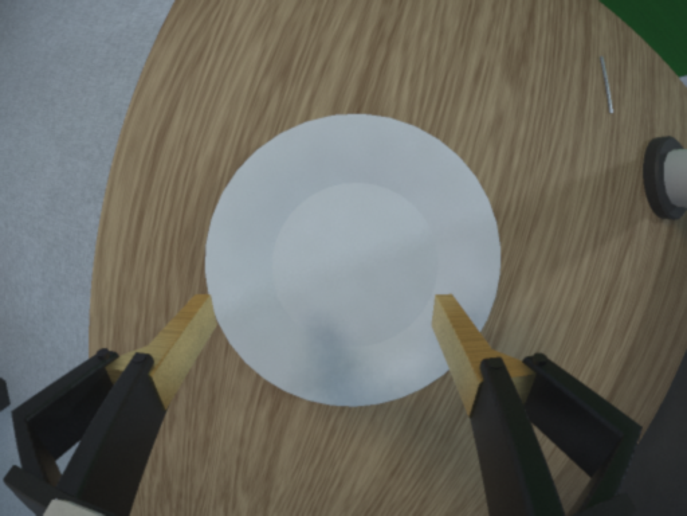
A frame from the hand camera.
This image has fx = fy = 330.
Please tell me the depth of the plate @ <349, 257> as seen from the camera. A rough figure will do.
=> 23 cm
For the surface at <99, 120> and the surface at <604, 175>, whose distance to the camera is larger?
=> The surface at <99, 120>
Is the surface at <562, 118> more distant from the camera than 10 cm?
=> Yes
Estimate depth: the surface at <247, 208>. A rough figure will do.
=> 21 cm
